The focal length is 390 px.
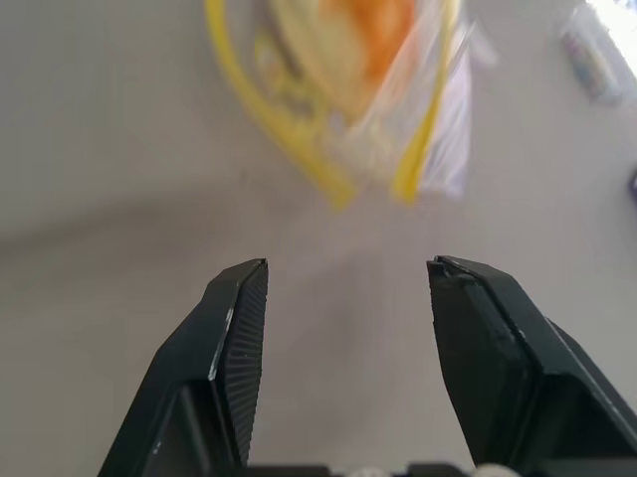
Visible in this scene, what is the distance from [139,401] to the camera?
5.7cm

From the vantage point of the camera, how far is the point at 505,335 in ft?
0.21

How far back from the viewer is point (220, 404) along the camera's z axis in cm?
6.2

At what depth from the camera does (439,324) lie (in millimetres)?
87

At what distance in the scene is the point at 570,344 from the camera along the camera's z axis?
6.2 cm

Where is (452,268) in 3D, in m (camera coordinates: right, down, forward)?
(0.030, 0.007, 0.084)

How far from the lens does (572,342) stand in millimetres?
63

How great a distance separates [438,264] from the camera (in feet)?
0.29

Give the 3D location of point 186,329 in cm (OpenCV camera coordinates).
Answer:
(-2.1, 1.6, 6.6)

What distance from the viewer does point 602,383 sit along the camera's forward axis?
5.9 centimetres

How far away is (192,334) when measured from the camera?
0.07m

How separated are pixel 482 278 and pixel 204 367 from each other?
5.3 cm

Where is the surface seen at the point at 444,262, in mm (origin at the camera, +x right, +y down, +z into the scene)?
(29, 6, 88)
